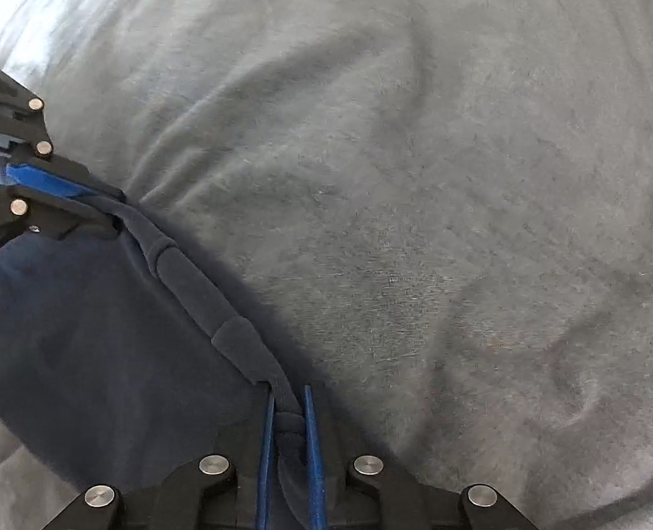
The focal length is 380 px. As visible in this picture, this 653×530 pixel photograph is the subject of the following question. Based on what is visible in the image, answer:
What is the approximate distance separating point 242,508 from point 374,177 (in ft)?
0.355

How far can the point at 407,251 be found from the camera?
0.122 m

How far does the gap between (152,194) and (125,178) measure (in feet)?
0.075

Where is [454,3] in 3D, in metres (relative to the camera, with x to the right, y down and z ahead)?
(0.060, -0.116, 0.131)

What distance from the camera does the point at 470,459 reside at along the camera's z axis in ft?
0.345

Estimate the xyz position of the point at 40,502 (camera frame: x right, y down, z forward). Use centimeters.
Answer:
(-16.9, 14.1, 14.3)

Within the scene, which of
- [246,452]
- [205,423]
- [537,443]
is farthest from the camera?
[205,423]

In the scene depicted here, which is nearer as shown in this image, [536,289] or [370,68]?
[536,289]

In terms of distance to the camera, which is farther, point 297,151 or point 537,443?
point 297,151

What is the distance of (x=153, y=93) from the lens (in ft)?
0.544

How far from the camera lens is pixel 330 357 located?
0.123 metres

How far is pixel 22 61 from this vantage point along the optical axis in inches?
9.27

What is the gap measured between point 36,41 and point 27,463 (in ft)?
1.210

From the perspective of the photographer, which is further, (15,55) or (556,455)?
(15,55)

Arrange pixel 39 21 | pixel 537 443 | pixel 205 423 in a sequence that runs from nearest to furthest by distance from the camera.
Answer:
pixel 537 443 < pixel 205 423 < pixel 39 21

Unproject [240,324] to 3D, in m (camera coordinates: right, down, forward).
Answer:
(-0.029, 0.020, 0.124)

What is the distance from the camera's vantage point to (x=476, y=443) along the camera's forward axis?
0.347 feet

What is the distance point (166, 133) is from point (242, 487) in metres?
0.153

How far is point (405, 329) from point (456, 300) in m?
0.019

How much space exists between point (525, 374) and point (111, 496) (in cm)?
11.8

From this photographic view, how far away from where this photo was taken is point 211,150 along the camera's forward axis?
0.149 metres

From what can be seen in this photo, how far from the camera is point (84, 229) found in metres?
0.132

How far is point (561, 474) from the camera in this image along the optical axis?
93 mm
